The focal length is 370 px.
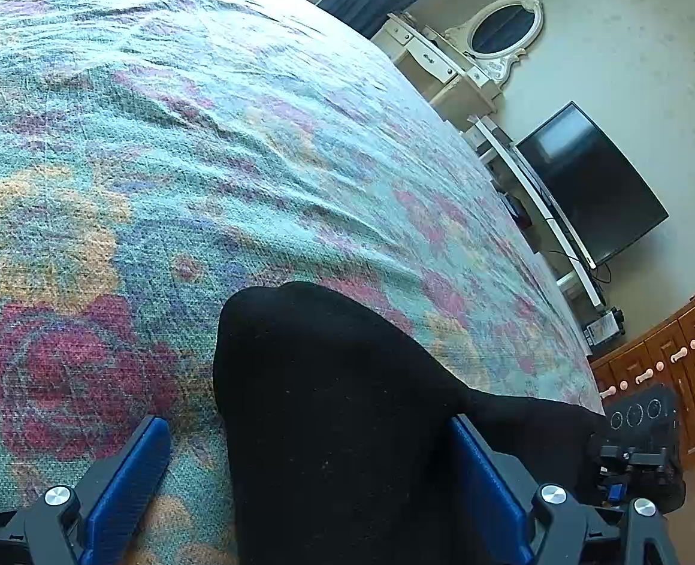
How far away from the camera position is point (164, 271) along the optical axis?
0.129 metres

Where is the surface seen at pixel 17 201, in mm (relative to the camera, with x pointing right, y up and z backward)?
(-124, 36, -96)

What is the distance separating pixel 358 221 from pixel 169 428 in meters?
0.194

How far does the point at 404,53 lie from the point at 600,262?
192.0 centimetres

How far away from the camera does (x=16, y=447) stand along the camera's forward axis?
0.202ft

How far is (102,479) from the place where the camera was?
64 millimetres

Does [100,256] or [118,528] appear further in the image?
[100,256]

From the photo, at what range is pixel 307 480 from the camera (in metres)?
0.097

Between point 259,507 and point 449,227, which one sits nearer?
point 259,507

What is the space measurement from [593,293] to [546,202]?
56.7 cm

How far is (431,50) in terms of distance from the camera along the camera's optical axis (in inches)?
83.69

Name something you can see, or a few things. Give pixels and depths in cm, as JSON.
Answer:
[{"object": "woven floral bedspread", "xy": [65, 158], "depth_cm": 12.3}, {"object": "dark television", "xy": [592, 182], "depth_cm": 157.5}]

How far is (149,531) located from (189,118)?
0.219 m

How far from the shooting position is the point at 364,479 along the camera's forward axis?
10.3 cm

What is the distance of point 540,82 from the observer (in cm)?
199.4

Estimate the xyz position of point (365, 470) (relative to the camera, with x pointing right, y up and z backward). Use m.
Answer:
(0.007, -0.058, -0.104)

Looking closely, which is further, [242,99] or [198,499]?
[242,99]

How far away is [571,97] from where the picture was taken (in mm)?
1828
